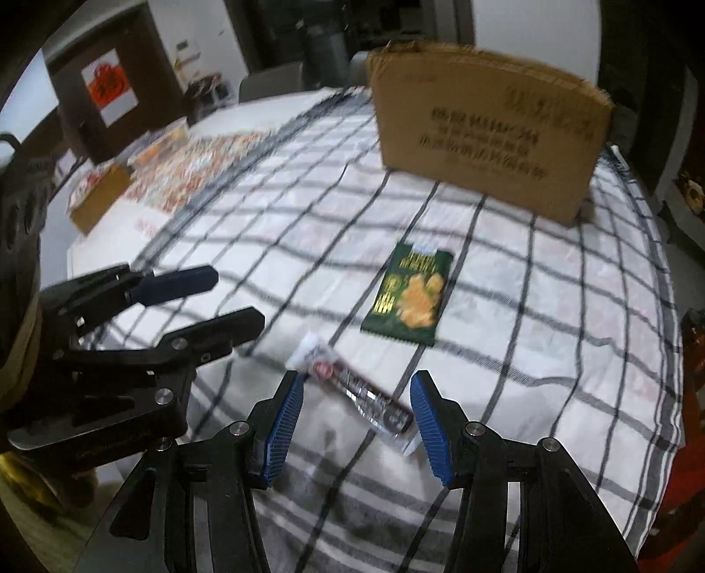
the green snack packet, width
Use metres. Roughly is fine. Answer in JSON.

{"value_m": 0.05}

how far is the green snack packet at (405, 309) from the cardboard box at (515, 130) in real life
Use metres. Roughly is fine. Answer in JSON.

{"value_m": 0.19}

